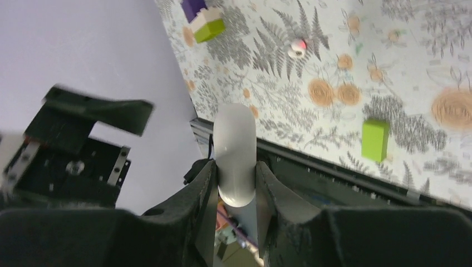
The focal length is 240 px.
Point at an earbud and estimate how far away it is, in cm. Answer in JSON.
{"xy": [297, 49], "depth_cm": 30.9}
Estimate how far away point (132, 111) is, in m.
0.23
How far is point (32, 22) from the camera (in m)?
0.55
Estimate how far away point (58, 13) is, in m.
0.57
